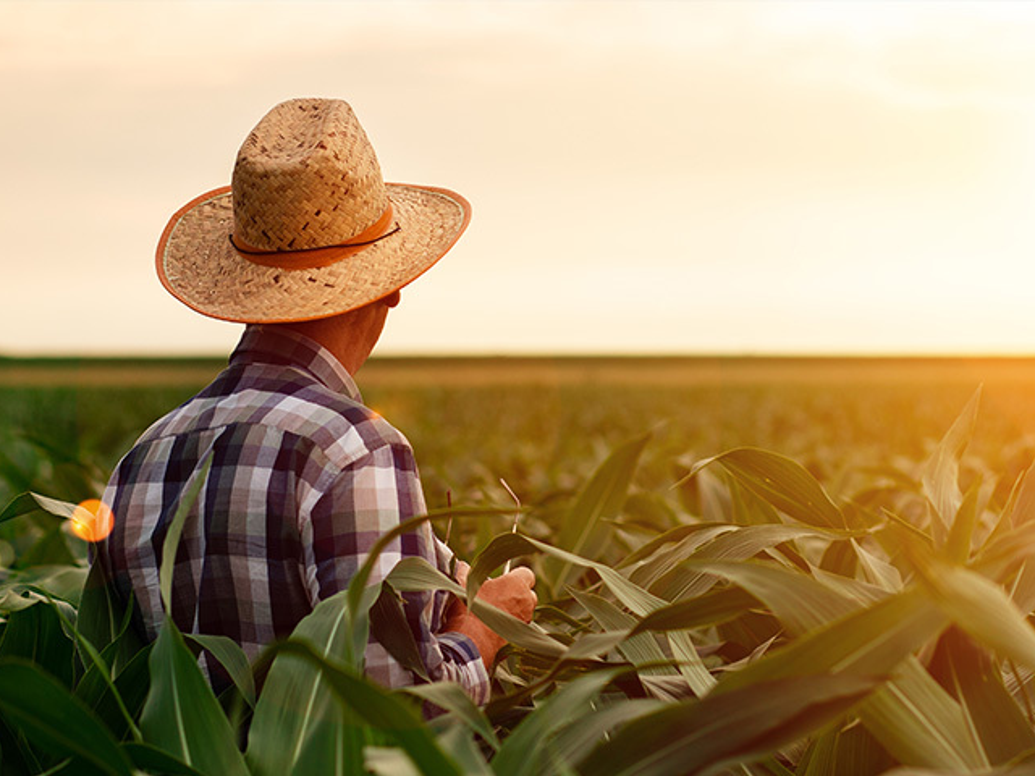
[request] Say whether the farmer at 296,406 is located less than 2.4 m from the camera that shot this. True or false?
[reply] true
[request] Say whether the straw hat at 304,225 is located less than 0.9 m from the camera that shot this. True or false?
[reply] false
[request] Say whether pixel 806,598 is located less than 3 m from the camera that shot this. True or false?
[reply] true
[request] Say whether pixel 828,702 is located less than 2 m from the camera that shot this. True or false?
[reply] true
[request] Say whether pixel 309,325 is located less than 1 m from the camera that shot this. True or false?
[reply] false
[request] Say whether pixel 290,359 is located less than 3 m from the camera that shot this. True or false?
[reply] true
